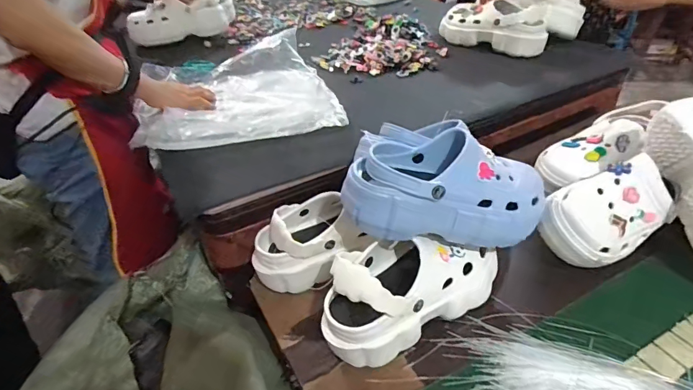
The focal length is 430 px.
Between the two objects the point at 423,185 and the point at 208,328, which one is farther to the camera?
the point at 208,328

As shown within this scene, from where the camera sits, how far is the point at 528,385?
463mm

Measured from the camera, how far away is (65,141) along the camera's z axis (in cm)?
73.3

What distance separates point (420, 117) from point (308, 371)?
450mm

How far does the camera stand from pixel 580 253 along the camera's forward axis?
0.55 m

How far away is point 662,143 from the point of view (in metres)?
0.56

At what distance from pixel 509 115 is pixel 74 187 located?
2.710 ft

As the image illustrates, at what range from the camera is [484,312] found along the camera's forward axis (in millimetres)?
544

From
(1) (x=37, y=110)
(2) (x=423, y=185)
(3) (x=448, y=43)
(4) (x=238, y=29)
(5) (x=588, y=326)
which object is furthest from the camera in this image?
(4) (x=238, y=29)

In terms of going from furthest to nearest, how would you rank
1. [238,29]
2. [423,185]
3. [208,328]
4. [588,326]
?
[238,29], [208,328], [588,326], [423,185]

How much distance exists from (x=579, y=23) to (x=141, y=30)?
3.500 feet

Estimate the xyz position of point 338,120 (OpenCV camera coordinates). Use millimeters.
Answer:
(-15, -130, 742)

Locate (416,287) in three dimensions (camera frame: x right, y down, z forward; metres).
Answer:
(0.077, 0.101, 0.481)

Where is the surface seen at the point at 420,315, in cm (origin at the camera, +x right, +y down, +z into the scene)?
(8.2, 13.4, 48.7)

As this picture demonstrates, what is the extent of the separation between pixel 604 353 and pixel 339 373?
29.3cm

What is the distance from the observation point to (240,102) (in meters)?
0.84

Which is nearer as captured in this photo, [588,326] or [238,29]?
[588,326]

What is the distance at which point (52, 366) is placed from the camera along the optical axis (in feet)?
1.97

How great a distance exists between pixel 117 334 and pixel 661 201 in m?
0.75

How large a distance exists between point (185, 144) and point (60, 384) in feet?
1.20

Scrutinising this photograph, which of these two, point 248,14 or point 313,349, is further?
point 248,14

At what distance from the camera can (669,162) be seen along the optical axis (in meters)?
0.56

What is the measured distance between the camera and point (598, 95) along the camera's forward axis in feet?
3.00
